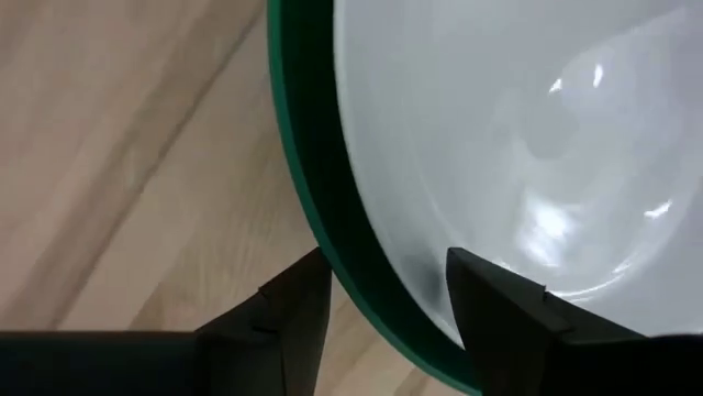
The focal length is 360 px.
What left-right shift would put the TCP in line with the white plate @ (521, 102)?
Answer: It's 6.4 cm right.
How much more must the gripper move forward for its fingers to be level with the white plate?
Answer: Approximately 6.8 cm.
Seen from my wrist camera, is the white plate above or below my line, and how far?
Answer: Shift 4.3 cm up to line up.
